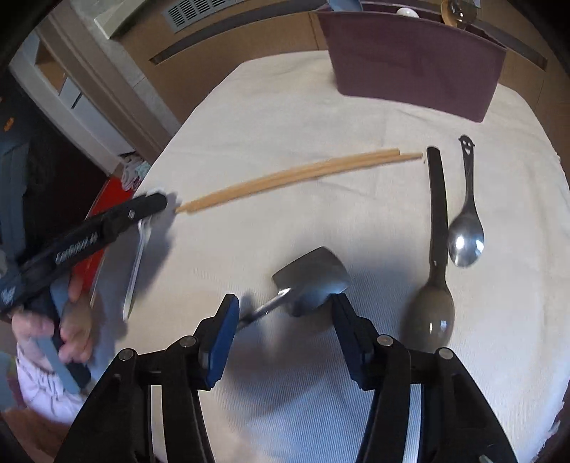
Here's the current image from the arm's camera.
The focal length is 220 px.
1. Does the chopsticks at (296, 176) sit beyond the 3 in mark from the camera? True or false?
true
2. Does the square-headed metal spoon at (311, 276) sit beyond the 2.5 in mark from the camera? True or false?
true
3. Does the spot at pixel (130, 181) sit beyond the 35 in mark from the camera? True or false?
true
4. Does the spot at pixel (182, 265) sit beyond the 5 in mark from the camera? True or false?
true
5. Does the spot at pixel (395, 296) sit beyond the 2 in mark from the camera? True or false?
true
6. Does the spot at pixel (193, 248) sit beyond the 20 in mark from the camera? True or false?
false
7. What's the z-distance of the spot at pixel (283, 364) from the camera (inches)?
approx. 4.5 in
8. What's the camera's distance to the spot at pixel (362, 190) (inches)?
approx. 5.7 in
